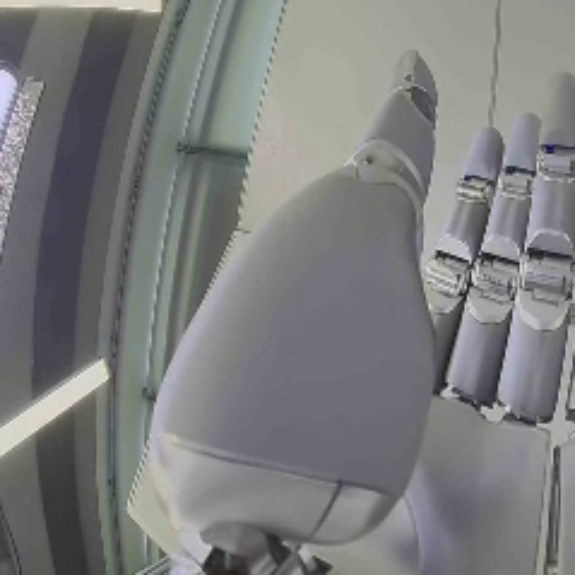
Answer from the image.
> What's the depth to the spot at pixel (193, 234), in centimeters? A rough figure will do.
Around 201cm
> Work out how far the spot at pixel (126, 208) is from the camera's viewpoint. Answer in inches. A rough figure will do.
Around 76in
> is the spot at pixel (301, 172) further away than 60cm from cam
Yes
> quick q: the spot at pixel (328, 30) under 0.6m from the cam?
No
